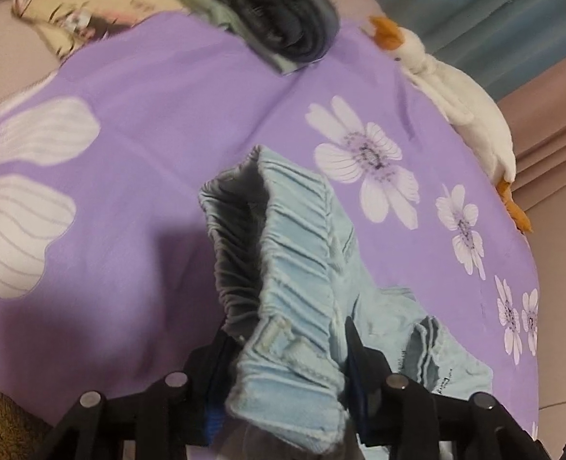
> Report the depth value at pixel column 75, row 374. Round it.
around 11 cm
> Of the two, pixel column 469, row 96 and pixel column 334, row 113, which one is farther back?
pixel column 469, row 96
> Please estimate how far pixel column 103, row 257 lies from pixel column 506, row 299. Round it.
around 85 cm
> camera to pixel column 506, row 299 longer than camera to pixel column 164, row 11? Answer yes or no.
yes
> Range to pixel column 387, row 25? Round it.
around 62 cm
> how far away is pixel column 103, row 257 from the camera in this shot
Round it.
around 15 cm
